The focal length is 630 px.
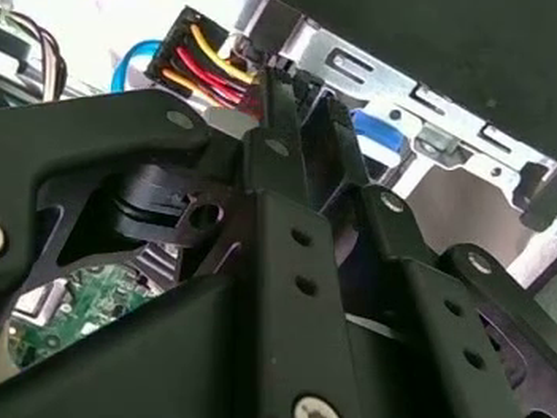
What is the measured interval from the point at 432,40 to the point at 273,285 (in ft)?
0.304

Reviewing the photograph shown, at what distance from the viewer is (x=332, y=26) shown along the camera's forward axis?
14.7 cm

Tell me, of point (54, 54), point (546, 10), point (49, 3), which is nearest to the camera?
point (546, 10)

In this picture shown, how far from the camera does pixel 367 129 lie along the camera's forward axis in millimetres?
176

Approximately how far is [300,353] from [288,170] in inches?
1.88

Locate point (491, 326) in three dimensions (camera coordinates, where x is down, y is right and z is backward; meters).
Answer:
(0.020, 0.037, -0.113)

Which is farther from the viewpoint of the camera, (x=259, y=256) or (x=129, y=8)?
(x=129, y=8)

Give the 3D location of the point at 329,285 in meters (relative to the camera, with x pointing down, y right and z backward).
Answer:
(0.010, 0.007, -0.087)

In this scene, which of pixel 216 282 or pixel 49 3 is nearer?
pixel 216 282

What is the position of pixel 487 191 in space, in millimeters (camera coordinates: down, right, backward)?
(-7, 82, -250)

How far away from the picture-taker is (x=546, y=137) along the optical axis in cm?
16.3

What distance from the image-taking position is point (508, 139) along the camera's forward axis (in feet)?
0.551

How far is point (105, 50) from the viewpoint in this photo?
1.076 ft

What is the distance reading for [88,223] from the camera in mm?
106

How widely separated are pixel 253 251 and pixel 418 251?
0.039 m

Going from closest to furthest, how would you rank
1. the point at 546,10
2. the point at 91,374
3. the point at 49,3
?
1. the point at 91,374
2. the point at 546,10
3. the point at 49,3

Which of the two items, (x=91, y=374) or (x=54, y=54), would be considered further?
(x=54, y=54)

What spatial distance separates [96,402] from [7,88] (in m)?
0.311

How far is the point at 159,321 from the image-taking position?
7.7 centimetres

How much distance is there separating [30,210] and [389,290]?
5.7 cm

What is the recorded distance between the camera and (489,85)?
0.155 metres

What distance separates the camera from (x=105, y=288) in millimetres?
396

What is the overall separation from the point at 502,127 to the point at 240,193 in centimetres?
8.7
